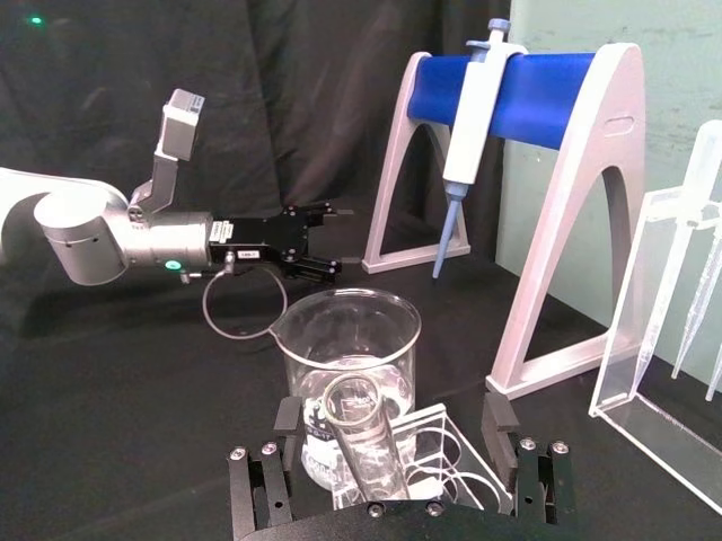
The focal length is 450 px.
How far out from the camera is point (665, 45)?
24.65 inches

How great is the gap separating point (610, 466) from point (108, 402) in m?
0.423

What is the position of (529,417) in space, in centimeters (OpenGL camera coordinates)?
(14.1, -12.2, -36.7)

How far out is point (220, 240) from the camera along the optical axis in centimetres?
43.8

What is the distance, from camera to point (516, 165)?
958mm

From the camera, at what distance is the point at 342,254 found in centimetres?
68.8

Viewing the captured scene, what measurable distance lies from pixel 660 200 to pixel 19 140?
87.6cm

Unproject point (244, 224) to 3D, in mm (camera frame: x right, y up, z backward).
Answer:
(-119, 48, -458)

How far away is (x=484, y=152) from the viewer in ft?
3.081

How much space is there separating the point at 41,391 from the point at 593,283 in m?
0.867

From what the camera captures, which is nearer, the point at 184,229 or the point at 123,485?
the point at 123,485

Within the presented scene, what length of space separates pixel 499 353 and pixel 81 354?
430 millimetres

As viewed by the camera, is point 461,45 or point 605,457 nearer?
point 605,457

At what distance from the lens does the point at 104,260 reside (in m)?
0.429

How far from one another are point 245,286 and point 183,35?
452 millimetres

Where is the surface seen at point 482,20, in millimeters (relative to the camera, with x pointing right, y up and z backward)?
(237, 487, -854)

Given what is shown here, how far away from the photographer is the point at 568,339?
18.36 inches

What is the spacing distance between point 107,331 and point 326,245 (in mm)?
339

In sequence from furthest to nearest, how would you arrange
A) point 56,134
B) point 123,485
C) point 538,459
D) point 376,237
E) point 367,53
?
point 367,53
point 56,134
point 376,237
point 123,485
point 538,459

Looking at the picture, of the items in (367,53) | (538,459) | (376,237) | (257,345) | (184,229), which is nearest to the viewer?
(538,459)

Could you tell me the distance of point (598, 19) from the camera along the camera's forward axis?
0.712m

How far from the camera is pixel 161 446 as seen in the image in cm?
35.8

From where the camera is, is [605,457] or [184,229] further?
[184,229]
